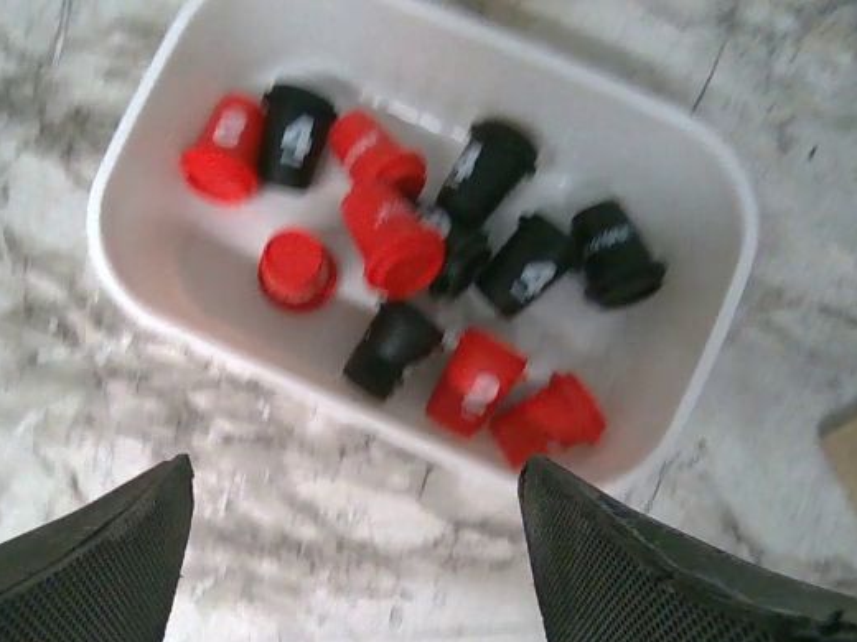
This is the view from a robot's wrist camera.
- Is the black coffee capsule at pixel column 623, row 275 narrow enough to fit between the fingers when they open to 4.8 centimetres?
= yes
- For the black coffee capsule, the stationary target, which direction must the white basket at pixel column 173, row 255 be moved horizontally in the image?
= right
